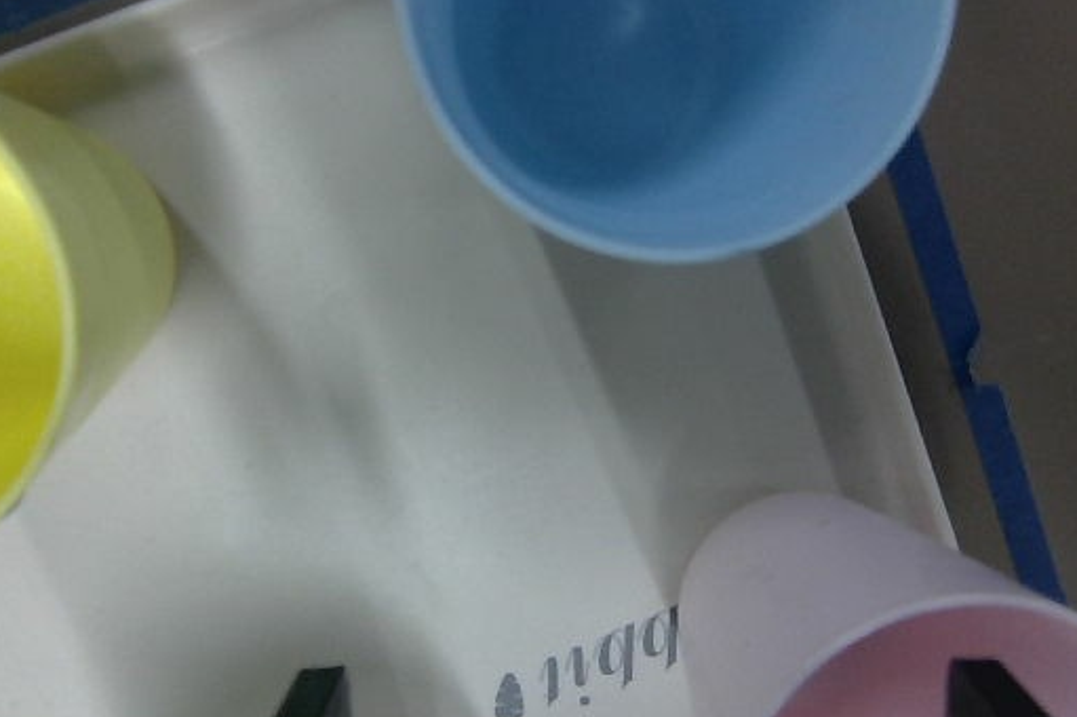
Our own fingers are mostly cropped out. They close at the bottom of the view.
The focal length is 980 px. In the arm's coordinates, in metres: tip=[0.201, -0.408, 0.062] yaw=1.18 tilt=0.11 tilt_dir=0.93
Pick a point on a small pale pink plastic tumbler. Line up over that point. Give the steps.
Small pale pink plastic tumbler: pixel (829, 616)
Spot straight below the gripper: (589, 540)
Gap right in the picture ≈ 0.032 m
Gap up in the picture ≈ 0.010 m (measured in the arm's xy plane; from this camera angle, the point appears below the landing spot)
Picture right, in the arm's axes = (cos(yaw), sin(yaw)) = (cos(1.18), sin(1.18)) = (0.381, 0.925)
Picture up, in the arm's axes = (-sin(yaw), cos(yaw)) = (-0.925, 0.381)
Move = gap right · picture right + gap up · picture up = 0.032 · (0.381, 0.925) + 0.010 · (-0.925, 0.381) = (0.003, 0.033) m
Goal = tip + move = (0.201, -0.408) + (0.003, 0.033) = (0.204, -0.375) m
Length of the move = √(0.003² + 0.033²) = 0.033 m
Already lined up (within 0.02 m)? 0.033 ≥ 0.02, so no
